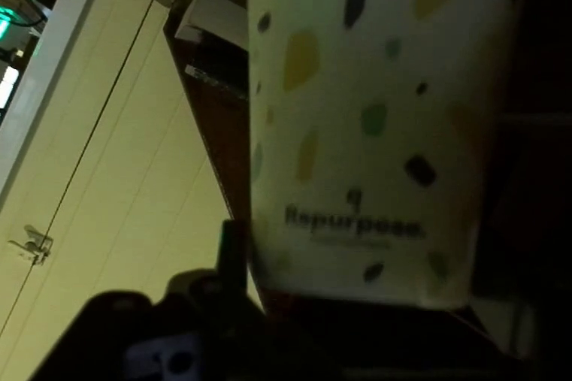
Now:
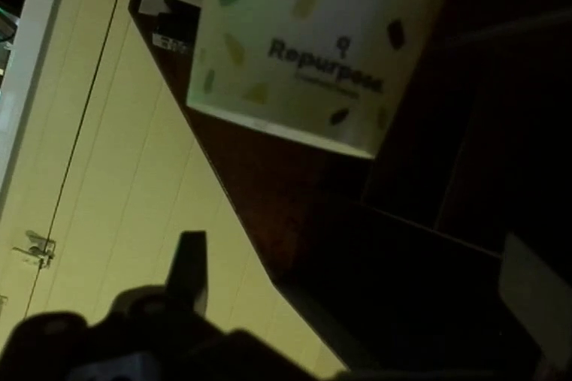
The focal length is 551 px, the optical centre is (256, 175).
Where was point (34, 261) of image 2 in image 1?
[29, 256]
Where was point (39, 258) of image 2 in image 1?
[34, 254]
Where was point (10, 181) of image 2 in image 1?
[16, 173]
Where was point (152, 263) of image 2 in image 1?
[146, 273]
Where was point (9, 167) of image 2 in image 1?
[18, 159]
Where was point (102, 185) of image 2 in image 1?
[108, 189]
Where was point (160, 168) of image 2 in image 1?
[168, 180]
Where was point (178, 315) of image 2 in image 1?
on the gripper
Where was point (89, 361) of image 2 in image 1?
on the gripper
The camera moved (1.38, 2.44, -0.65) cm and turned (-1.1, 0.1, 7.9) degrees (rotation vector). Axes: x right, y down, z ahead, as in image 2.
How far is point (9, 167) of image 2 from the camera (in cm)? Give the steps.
Same point in image 1: (18, 159)
Lens distortion: small
Without the rotation = (18, 159) rotated by (1.1, -0.1, -7.9) degrees = (16, 181)
Shift in y = 181 − 167 = 14 px
Pixels from centre = 181 − 175 = 6 px
Depth = (focal length × move down − pixels from centre × move ahead) / shift = (551 × 2.44 − 6 × (-0.65)) / 14 = (1344.44 − (-3.9)) / 14 = 1348.34 / 14 = 96.3 cm
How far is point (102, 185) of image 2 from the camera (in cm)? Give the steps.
Same point in image 1: (108, 189)
Lens distortion: small
Without the rotation = (108, 189) rotated by (1.1, -0.1, -7.9) degrees = (110, 199)
Shift in y = 199 − 185 = 14 px
Pixels from centre = 199 − 175 = 24 px
Depth = (focal length × move down − pixels from centre × move ahead) / shift = (551 × 2.44 − 24 × (-0.65)) / 14 = (1344.44 − (-15.6)) / 14 = 1360.04 / 14 = 97.1 cm
